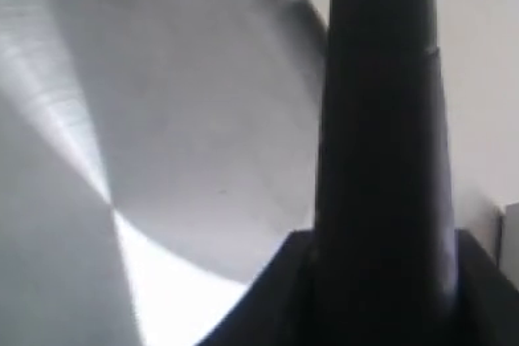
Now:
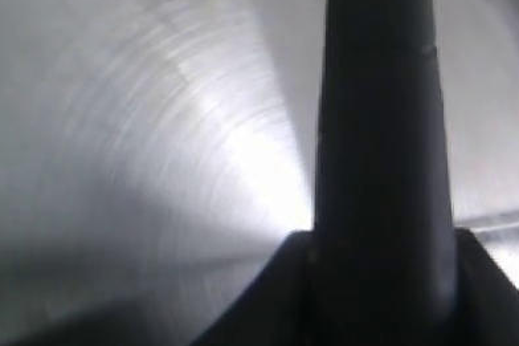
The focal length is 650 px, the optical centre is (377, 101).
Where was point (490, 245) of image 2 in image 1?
[263, 221]
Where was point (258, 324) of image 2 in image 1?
on the gripper
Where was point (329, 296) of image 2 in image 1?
on the gripper
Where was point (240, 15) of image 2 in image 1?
[30, 8]
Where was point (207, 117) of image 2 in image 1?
out of view
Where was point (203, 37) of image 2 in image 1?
out of view
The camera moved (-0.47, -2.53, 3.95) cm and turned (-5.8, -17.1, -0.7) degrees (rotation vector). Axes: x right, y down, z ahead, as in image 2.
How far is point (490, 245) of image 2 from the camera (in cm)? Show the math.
In image 1: (263, 221)
Lens distortion: small
With the camera's turn undone = (263, 221) rotated by (5.8, 17.1, 0.7) degrees = (458, 153)
Disparity in y = 153 - 245 = -92 px
Pixels from centre = 153 - 101 = 52 px
Depth = (focal length * move down - pixels from centre * move ahead) / disparity = (650 * (-2.53) - 52 * 3.95) / (-92) = (-1644.5 - 205.4) / (-92) = -1849.9 / (-92) = 20.1 cm
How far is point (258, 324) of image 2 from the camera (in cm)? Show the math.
In image 1: it moves with the camera, so can't triangulate
Depth: about 8.2 cm
